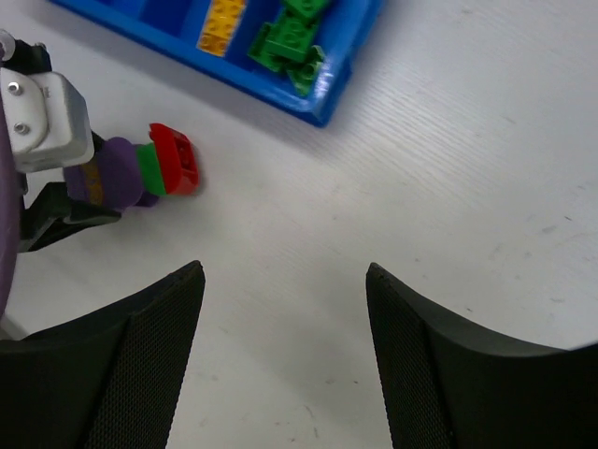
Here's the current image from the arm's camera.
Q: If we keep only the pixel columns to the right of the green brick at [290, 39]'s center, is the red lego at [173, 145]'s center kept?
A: no
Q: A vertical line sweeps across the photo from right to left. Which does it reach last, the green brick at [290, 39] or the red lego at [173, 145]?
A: the red lego
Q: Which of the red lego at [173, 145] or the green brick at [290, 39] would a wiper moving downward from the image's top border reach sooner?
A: the green brick
